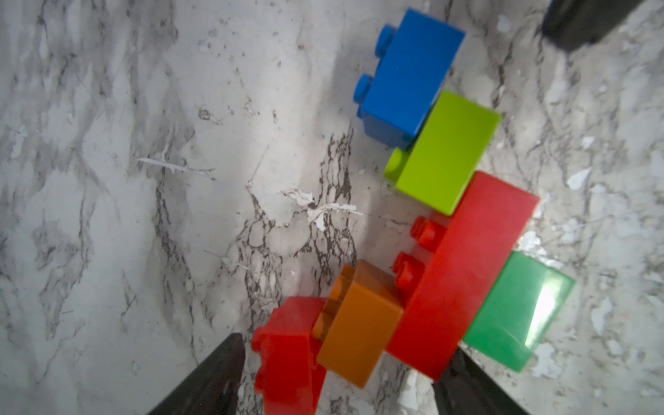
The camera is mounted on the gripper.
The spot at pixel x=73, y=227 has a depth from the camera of 13.9 cm.
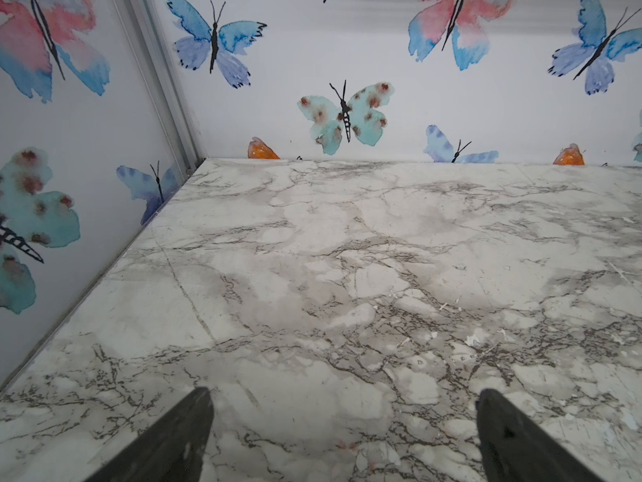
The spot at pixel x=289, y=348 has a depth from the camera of 21.9 cm.
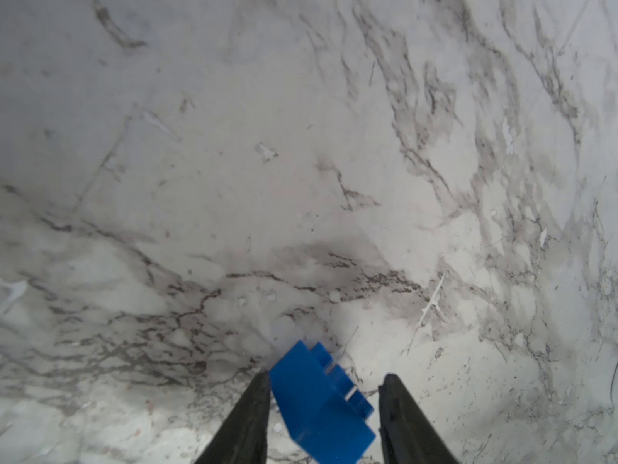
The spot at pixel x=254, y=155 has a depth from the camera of 9.9 cm.
